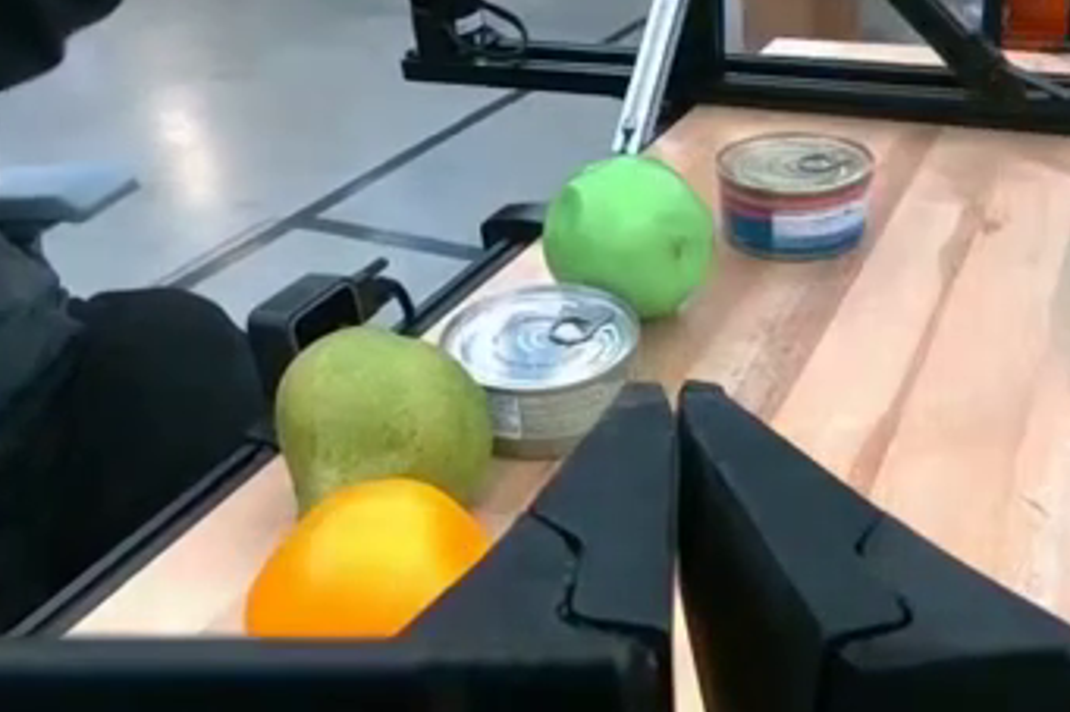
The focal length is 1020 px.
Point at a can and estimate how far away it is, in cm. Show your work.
Location: (795, 180)
Edges: (720, 196), (867, 196)
Apparent size = 867 − 720 = 147 px
True size ≈ 7.8 cm
Distance from the camera = focal length × true size ÷ apparent size = 1020 × 7.8 ÷ 147 = 54.1 cm
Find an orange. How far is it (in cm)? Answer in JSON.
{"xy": [384, 544], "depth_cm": 27.7}
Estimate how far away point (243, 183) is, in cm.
285.9
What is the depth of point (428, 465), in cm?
35.5
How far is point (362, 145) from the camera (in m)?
3.03
